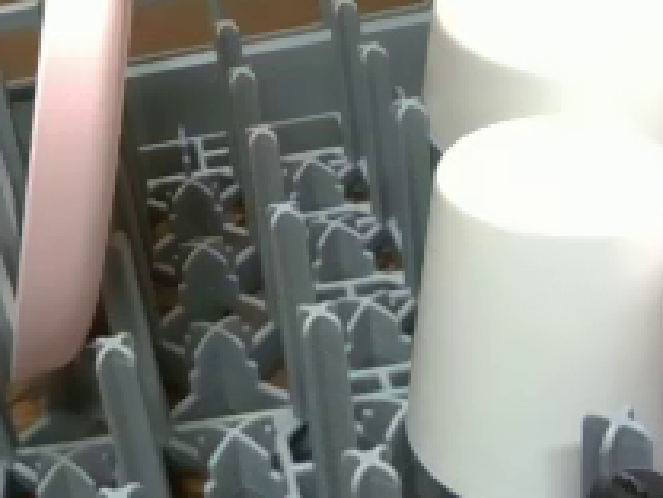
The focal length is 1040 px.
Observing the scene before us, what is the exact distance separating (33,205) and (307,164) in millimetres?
209

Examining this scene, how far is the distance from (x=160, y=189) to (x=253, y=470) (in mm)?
205

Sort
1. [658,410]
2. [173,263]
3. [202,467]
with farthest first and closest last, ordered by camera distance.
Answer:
[173,263]
[202,467]
[658,410]

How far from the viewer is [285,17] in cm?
56.9

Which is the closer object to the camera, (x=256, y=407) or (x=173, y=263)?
(x=256, y=407)

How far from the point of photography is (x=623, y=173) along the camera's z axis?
0.269m

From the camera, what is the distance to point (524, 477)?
0.914ft

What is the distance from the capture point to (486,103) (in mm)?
325

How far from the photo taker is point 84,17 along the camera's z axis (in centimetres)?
25.8

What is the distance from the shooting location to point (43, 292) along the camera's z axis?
0.272m

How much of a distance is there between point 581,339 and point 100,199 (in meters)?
0.120

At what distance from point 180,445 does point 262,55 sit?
22.7cm

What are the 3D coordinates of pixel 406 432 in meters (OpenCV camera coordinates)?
(0.019, 0.052, 0.318)

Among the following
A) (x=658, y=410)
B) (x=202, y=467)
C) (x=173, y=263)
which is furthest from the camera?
(x=173, y=263)

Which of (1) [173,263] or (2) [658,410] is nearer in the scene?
(2) [658,410]

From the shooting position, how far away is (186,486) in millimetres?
339

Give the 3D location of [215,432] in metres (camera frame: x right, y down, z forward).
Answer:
(-0.037, 0.057, 0.327)

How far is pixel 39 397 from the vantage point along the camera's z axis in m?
0.356

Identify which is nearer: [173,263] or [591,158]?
[591,158]

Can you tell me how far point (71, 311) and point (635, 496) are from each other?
0.205 meters

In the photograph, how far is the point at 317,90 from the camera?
0.519 m

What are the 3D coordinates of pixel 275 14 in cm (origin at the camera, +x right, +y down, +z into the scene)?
(-3.1, -12.8, 56.5)

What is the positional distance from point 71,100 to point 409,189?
146 millimetres
